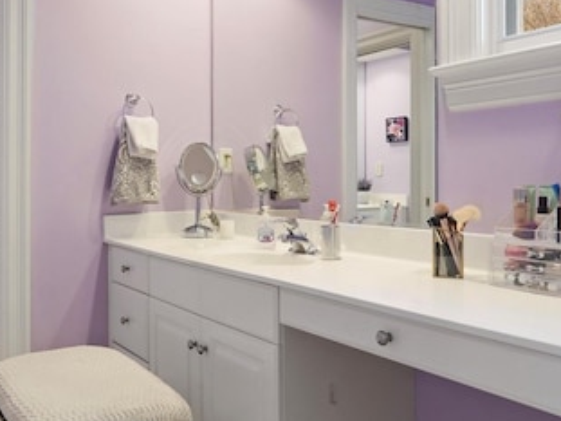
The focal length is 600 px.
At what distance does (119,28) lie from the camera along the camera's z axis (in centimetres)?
256

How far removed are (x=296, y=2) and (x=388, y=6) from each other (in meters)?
0.58

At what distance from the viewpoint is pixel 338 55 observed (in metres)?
2.23

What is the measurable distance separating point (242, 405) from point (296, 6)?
1.58 meters

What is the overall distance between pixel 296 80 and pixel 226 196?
67cm

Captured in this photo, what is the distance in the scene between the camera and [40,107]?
2.37 meters

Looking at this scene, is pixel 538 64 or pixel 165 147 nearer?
pixel 538 64

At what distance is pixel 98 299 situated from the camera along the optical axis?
102 inches

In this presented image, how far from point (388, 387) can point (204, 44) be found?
1.77m

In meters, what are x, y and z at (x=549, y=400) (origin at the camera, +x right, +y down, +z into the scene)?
(0.44, 0.31, 1.05)

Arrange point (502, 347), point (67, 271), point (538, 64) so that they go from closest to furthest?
point (502, 347)
point (538, 64)
point (67, 271)

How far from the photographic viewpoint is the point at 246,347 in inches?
67.9

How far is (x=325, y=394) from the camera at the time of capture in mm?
1705

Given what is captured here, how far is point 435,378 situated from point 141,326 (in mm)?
1091

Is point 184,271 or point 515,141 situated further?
point 184,271

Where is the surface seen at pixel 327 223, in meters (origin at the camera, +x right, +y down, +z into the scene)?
(0.15, 0.04, 2.05)

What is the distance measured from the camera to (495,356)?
1131mm

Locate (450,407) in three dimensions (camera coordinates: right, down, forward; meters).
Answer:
(0.49, 0.58, 1.85)

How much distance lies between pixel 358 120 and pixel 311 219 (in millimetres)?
425

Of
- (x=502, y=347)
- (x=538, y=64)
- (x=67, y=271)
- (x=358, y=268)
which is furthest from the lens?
(x=67, y=271)

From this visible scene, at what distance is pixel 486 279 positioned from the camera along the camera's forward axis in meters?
1.59

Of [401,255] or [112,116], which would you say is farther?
[112,116]

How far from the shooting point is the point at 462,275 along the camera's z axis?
5.34 feet
